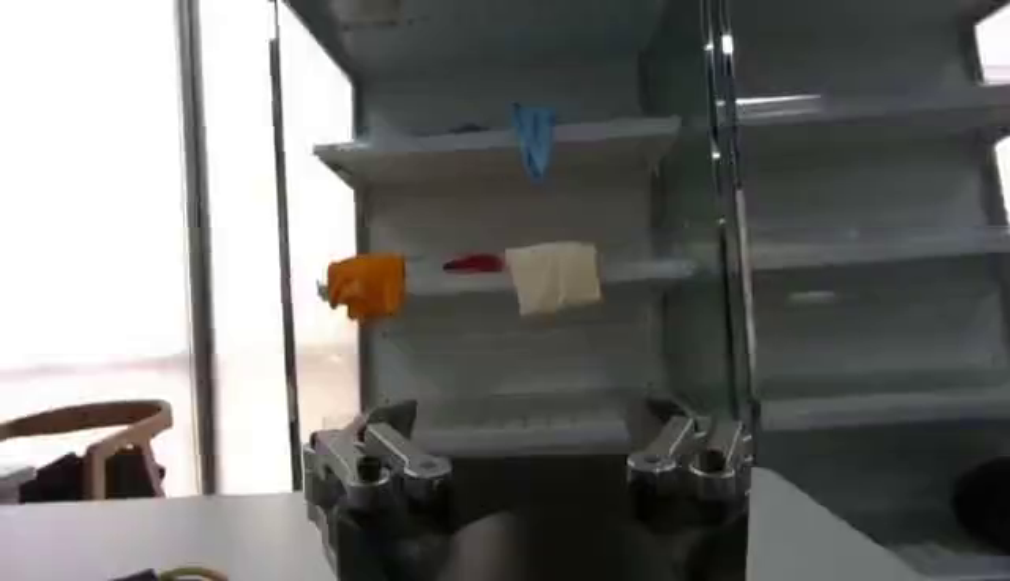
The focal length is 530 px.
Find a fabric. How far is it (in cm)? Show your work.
Location: (553, 269)
Edges: (514, 283), (598, 269)
Apparent size = sqrt((598 - 514)^2 + (283 - 269)^2) = 85 px
True size ≈ 19.4 cm
Depth = focal length * true size / apparent size = 530 * 19.4 / 85 = 121.0 cm
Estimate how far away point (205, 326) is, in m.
1.879
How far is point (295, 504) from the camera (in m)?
0.636
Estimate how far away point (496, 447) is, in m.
1.180
